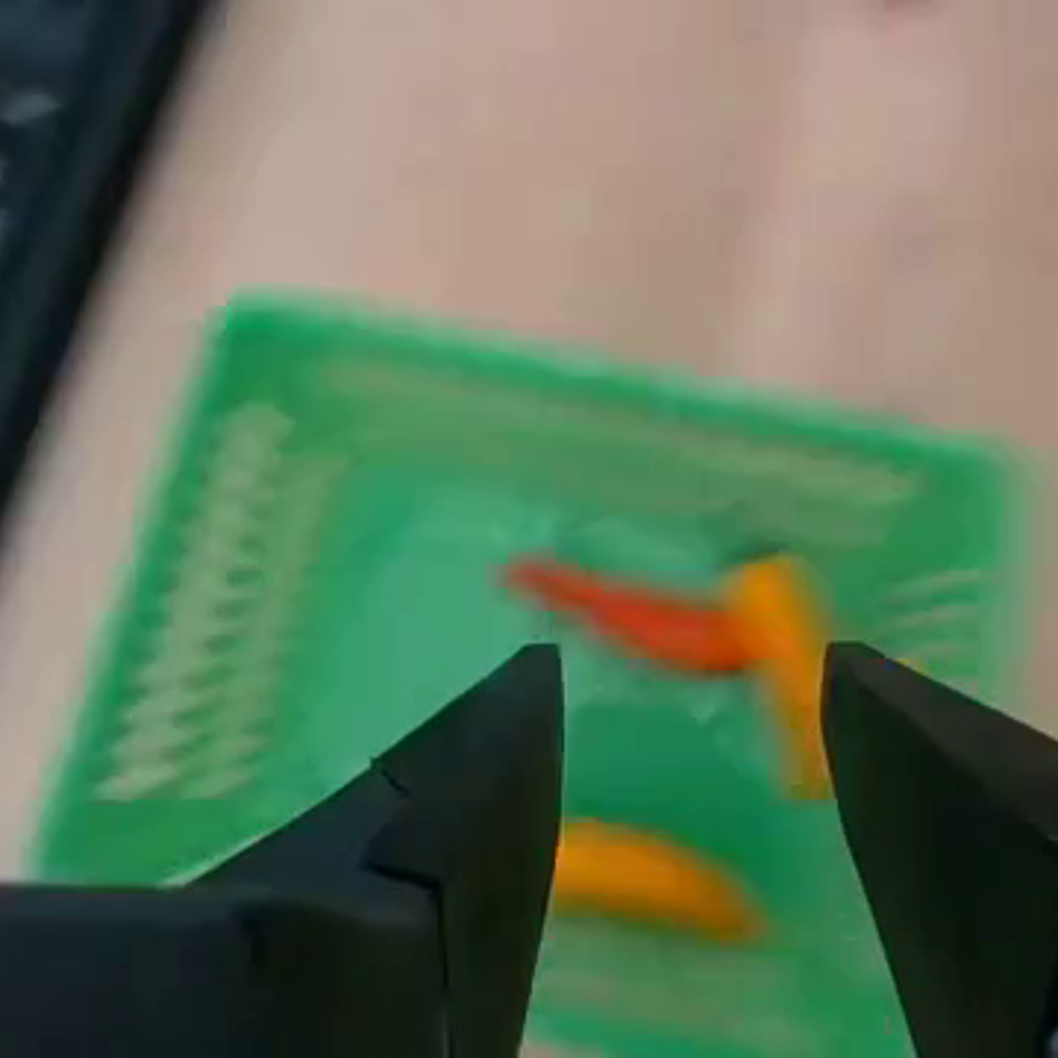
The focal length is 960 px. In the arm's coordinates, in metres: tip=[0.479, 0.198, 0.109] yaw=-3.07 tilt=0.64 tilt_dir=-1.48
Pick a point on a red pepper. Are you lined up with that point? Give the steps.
Red pepper: pixel (671, 630)
Going straight down, the gripper lands at: (668, 764)
Offset right in the picture ≈ 0.001 m
Offset up in the picture ≈ 0.028 m
Picture right, in the arm's axes = (cos(yaw), sin(yaw)) = (cos(-3.07), sin(-3.07)) = (-0.997, -0.072)
Picture up, in the arm's axes = (-sin(yaw), cos(yaw)) = (0.072, -0.997)
Move = offset right × picture right + offset up × picture up = 0.001 × (-0.997, -0.072) + 0.028 × (0.072, -0.997) = (0.001, -0.028) m
Target = tip + move = (0.479, 0.198) + (0.001, -0.028) = (0.480, 0.170) m
Length of the move = √(0.001² + (-0.028)²) = 0.028 m
Lined up (within 0.02 m)? 0.028 ≥ 0.02, so no
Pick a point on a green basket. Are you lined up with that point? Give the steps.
Green basket: pixel (409, 451)
Going straight down, the gripper lands at: (668, 764)
Offset right in the picture ≈ -0.058 m
Offset up in the picture ≈ 0.069 m
Picture right, in the arm's axes = (cos(yaw), sin(yaw)) = (cos(-3.07), sin(-3.07)) = (-0.997, -0.072)
Picture up, in the arm's axes = (-sin(yaw), cos(yaw)) = (0.072, -0.997)
Move = offset right × picture right + offset up × picture up = -0.058 × (-0.997, -0.072) + 0.069 × (0.072, -0.997) = (0.063, -0.065) m
Target = tip + move = (0.479, 0.198) + (0.063, -0.065) = (0.542, 0.133) m
Length of the move = √(0.063² + (-0.065)²) = 0.091 m
Lined up (within 0.02 m)? 0.091 ≥ 0.02, so no
